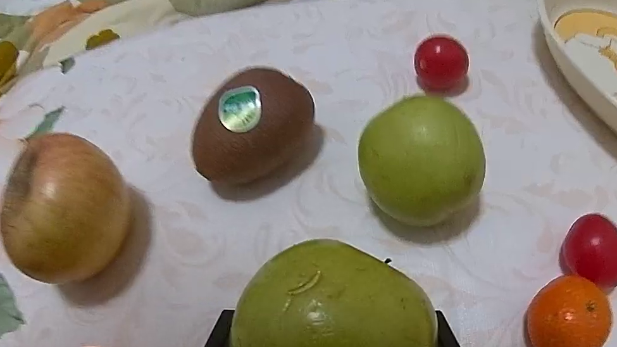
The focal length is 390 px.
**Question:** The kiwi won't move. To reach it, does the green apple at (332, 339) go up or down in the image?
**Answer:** up

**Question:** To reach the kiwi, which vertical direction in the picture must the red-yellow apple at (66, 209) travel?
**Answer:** up

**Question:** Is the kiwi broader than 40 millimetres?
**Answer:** Yes.

